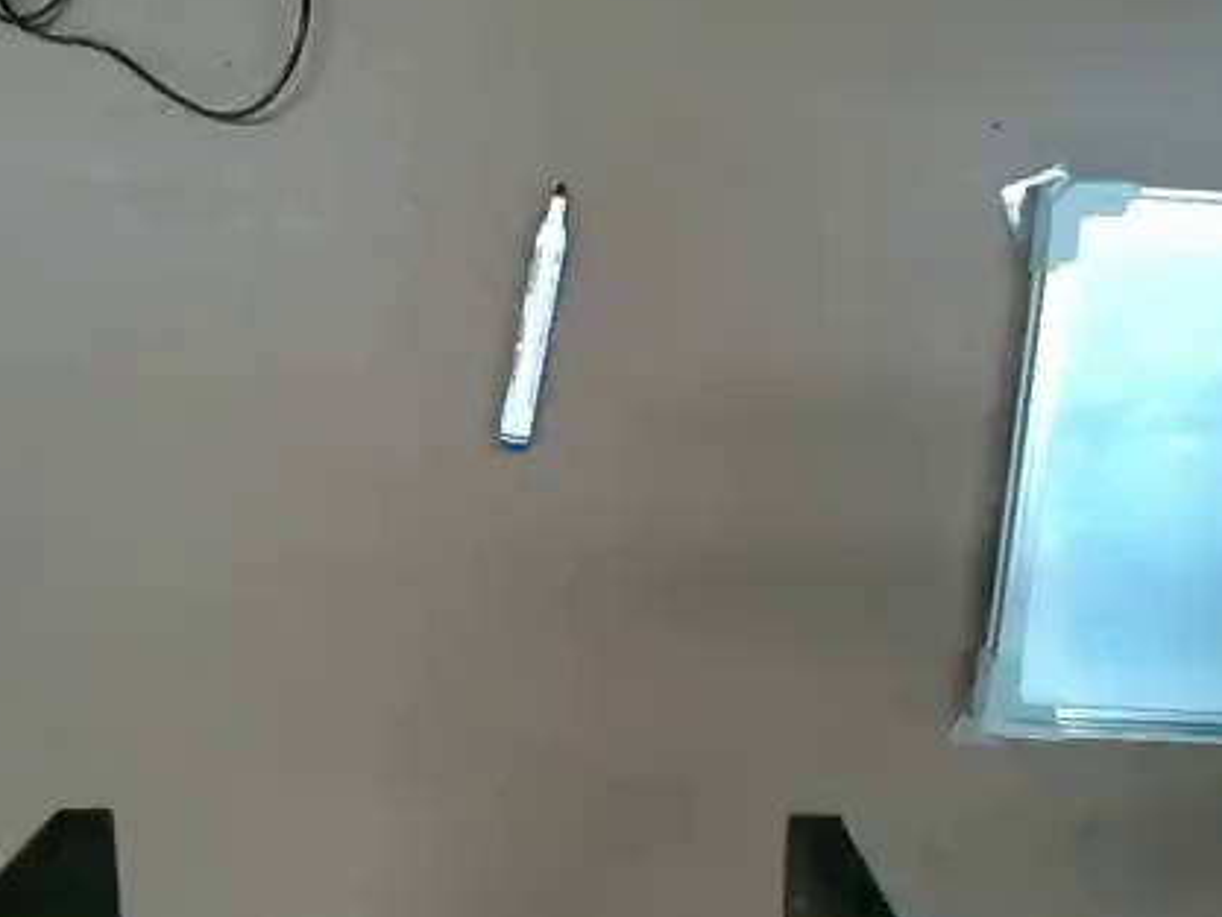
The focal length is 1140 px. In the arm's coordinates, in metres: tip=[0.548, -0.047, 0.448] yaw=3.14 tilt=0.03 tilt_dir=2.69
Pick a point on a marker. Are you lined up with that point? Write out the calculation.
Marker: at (549, 247)
Spot straight below the gripper: (490, 438)
Error right in the image ~ 0.030 m
Error up in the image ~ 0.098 m
Image right, in the arm's axes = (cos(yaw), sin(yaw)) = (cos(3.14), sin(3.14)) = (-1.000, 0.002)
Image up, in the arm's axes = (-sin(yaw), cos(yaw)) = (-0.002, -1.000)
Move = error right * image right + error up * image up = 0.030 * (-1.000, 0.002) + 0.098 * (-0.002, -1.000) = (-0.030, -0.098) m
Goal = tip + move = (0.548, -0.047) + (-0.030, -0.098) = (0.518, -0.145) m
Length of the move = sqrt((-0.030)**2 + (-0.098)**2) = 0.102 m
Lined up (within 0.02 m)? 0.102 >= 0.02, so no
